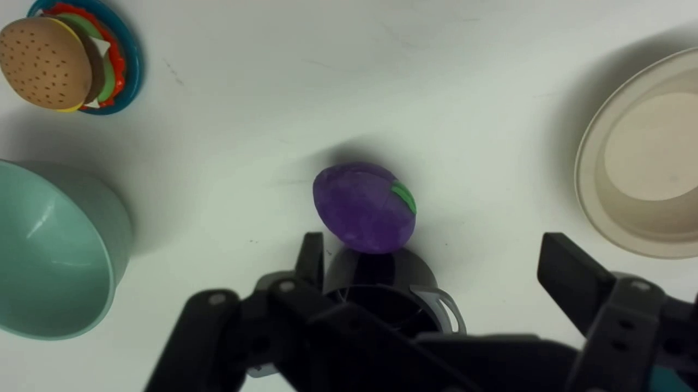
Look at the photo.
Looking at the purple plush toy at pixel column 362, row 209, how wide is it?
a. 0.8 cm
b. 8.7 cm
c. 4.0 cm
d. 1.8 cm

b

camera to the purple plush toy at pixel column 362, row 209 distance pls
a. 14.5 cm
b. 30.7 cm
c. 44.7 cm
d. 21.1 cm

b

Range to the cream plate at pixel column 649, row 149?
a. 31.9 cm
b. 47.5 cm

a

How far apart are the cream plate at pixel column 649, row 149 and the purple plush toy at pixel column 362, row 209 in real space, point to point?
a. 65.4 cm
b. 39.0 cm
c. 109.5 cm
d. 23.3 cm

d

